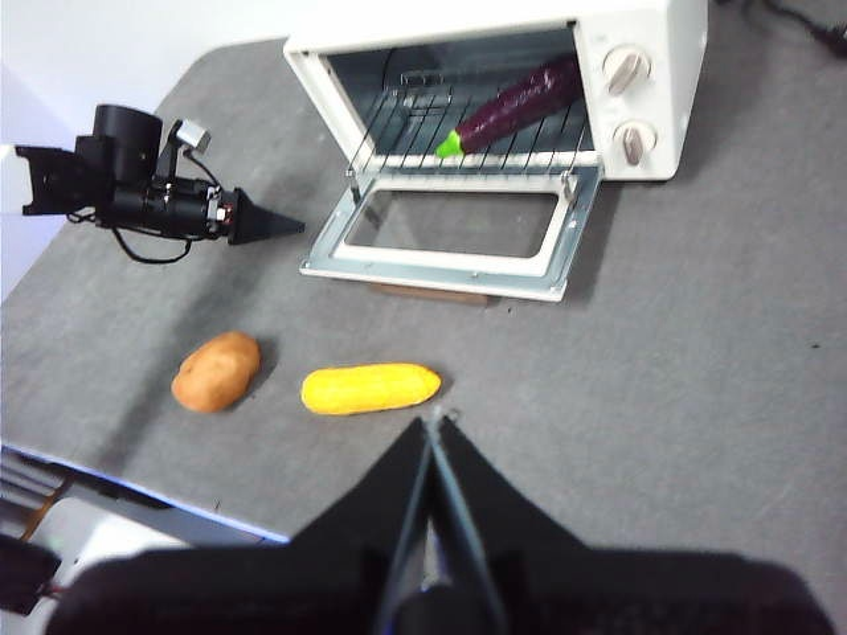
Is the width of the corn near 375,386 above 0.02m? Answer: yes
If you stretched a string from the eggplant near 551,86 straight to the corn near 375,386, how long would it be? Answer: 0.316m
Depth estimate for the corn near 375,386, please. Answer: 0.528m
What length does the corn near 375,386 have? Answer: 0.133m
